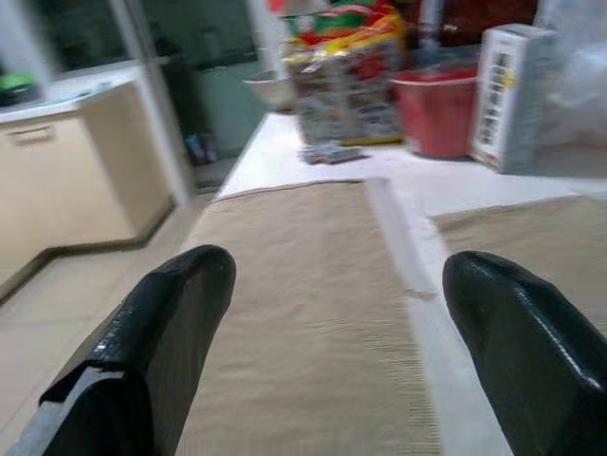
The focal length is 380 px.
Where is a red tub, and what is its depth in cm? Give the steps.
Location: (434, 97)
Edges: (401, 113), (472, 113)
Apparent size = 472 − 401 = 71 px
Physical size ≈ 7.7 cm
Depth = focal length × physical size / apparent size = 380 × 7.7 / 71 = 41.2 cm
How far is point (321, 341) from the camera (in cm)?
21.9
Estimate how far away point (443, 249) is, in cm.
27.7
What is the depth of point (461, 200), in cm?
33.2
